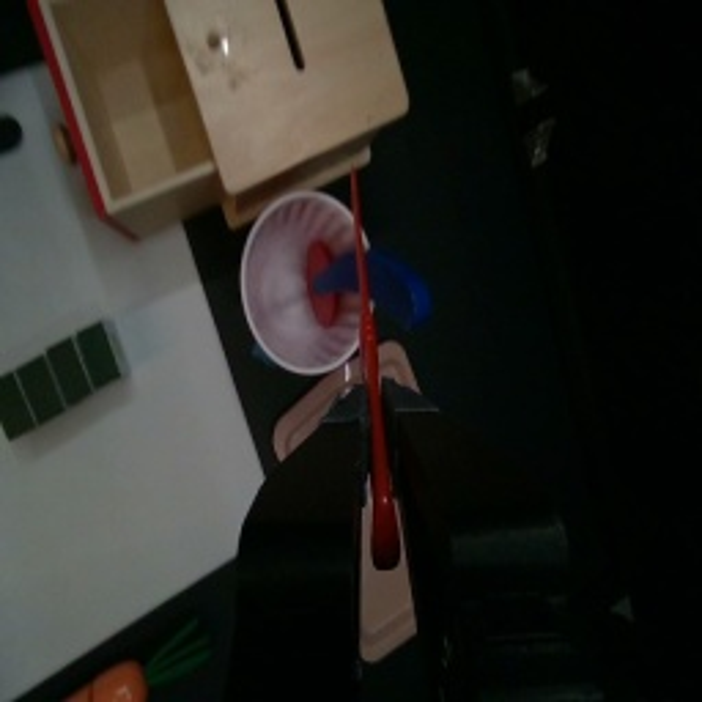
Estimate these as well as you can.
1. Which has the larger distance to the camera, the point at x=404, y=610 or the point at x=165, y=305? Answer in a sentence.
My answer is the point at x=404, y=610.
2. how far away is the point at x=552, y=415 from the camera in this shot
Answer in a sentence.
That's 50.9 cm.
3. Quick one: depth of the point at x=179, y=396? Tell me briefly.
Roughly 40.1 cm.
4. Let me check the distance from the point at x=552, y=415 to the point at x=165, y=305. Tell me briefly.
Around 43.5 cm.
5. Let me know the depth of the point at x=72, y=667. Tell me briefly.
Somewhere near 38.1 cm.
